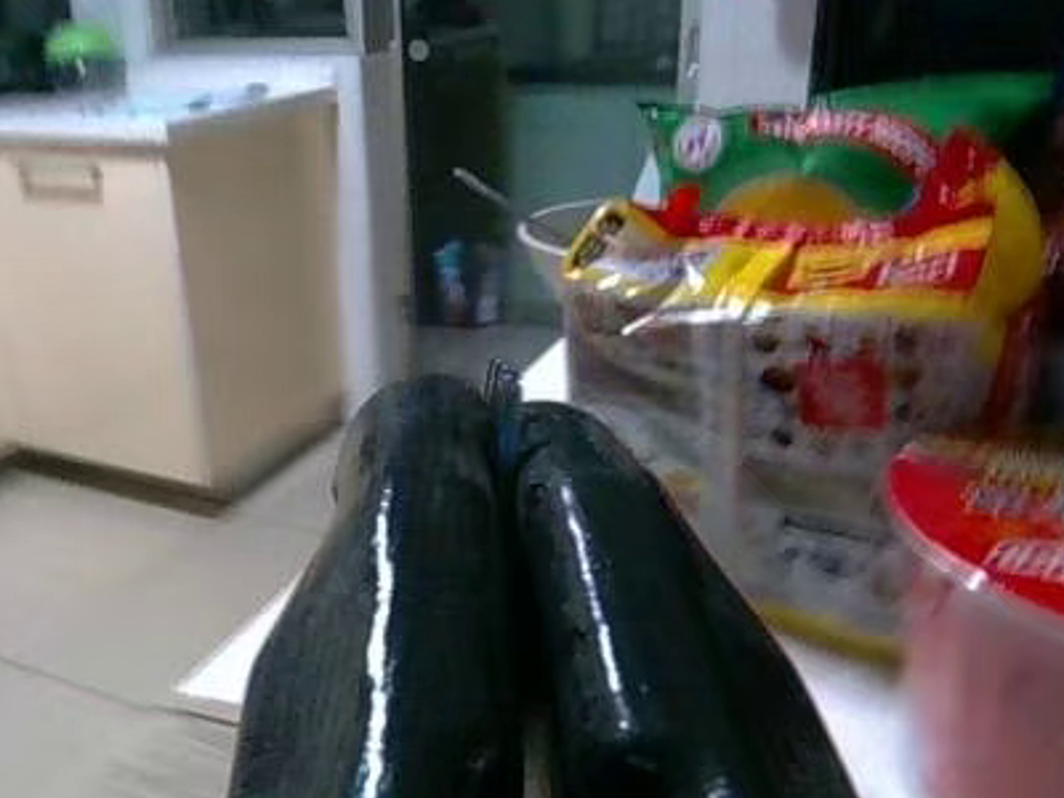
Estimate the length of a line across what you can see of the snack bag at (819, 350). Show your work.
Actual size ≈ 14.4 cm
Edges: (586, 229), (966, 427)
Size in the image = √((966 − 586)² + (427 − 229)²) = 428 px
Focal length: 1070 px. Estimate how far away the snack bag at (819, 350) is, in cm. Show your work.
Depth = focal length × actual size ÷ size in the image = 1070 × 14.4 ÷ 428 = 36.0 cm
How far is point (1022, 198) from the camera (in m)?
0.342
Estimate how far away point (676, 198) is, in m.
0.410
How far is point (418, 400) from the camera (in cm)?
8.9
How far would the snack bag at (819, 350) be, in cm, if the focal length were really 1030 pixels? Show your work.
Depth = focal length × actual size ÷ size in the image = 1030 × 14.4 ÷ 428 = 34.7 cm
